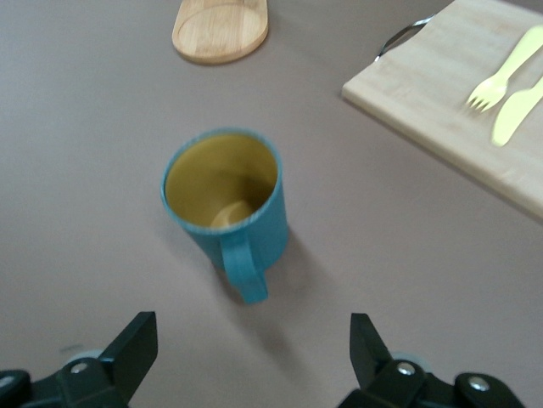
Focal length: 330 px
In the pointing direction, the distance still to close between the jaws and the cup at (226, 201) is six inches.
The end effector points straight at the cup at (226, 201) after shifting one inch left and two inches up.
